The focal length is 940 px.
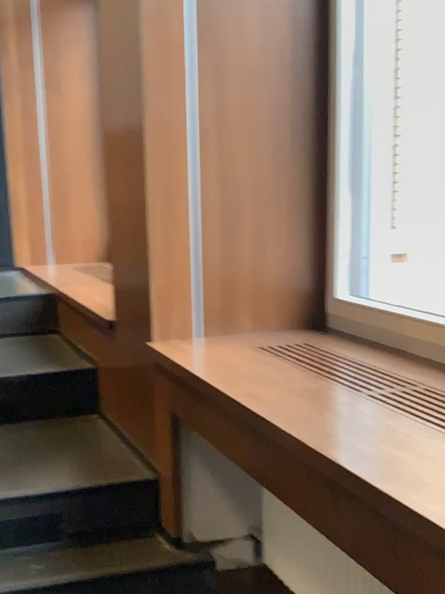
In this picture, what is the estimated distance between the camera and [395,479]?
5.58ft

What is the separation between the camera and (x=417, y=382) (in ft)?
8.06

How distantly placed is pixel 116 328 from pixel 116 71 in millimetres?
1023

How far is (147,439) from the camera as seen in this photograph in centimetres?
339

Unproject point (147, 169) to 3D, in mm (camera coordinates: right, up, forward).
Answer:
(-249, 420, 3158)

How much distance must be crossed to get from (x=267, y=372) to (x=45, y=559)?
101 cm

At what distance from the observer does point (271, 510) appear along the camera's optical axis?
3.24 m

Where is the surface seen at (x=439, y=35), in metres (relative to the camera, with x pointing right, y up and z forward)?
(0.70, 0.85, 3.24)

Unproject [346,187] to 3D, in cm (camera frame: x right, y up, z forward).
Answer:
(41, 36, 323)

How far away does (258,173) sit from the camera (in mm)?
3157

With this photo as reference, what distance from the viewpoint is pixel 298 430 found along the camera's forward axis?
2.07 m

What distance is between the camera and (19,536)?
3.04m

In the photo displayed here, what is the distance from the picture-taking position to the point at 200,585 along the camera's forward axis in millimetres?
2953

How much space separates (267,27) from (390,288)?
96cm

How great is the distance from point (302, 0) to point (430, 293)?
1.07 meters

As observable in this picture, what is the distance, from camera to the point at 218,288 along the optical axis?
10.4 ft
